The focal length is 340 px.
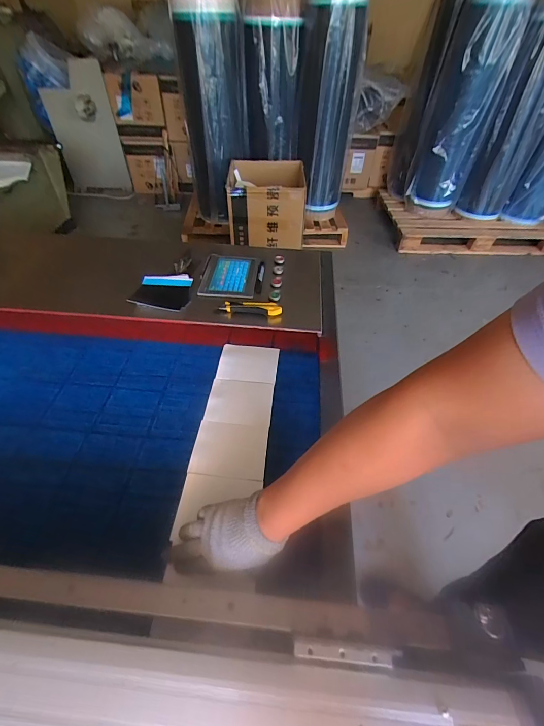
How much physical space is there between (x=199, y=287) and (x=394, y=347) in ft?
4.298

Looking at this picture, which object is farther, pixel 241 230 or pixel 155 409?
pixel 241 230

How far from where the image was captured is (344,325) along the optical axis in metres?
1.975

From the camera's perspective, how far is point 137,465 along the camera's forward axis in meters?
0.552

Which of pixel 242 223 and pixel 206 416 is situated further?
pixel 242 223

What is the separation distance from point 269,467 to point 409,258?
2.535 m

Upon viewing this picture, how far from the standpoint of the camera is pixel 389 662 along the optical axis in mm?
311

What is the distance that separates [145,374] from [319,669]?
553 mm

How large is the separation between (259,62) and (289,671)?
115.44 inches

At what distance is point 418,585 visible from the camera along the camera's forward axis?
1.029 metres

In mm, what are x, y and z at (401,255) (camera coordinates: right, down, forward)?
(1015, -848, 2646)

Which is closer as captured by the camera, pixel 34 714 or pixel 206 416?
pixel 34 714

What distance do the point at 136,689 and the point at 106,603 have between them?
9.4 centimetres

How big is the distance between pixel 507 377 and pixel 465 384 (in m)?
0.026

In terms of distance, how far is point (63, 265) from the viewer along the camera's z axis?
1.241 metres

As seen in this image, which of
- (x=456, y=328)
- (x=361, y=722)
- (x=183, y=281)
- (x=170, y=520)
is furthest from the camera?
(x=456, y=328)

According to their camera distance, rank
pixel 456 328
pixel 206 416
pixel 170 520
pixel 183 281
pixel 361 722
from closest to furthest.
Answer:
pixel 361 722
pixel 170 520
pixel 206 416
pixel 183 281
pixel 456 328

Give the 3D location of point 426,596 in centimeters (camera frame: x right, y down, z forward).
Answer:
(46.3, 70.0, 100.9)

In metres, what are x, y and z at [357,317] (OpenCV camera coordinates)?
(0.516, -0.277, 2.033)

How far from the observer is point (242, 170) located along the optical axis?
223.6 centimetres

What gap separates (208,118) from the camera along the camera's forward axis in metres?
2.285

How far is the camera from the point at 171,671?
12.18 inches

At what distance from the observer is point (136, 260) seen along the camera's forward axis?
109.1 cm
